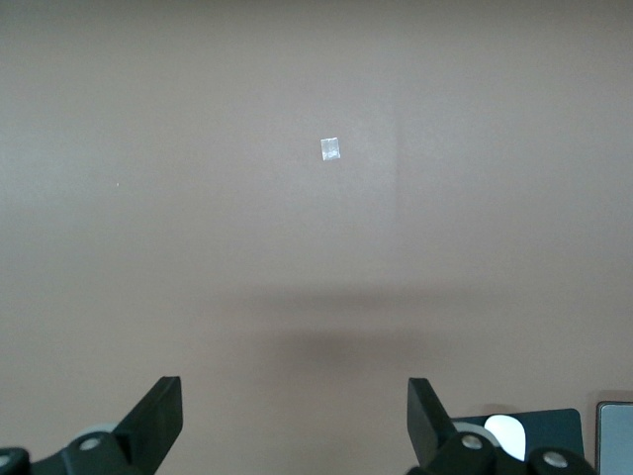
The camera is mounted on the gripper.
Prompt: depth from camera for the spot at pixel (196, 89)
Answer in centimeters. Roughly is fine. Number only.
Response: 55

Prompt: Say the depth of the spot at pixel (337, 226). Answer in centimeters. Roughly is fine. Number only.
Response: 55

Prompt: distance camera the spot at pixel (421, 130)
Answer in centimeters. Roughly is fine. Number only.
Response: 52

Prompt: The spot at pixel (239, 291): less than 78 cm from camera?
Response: Yep

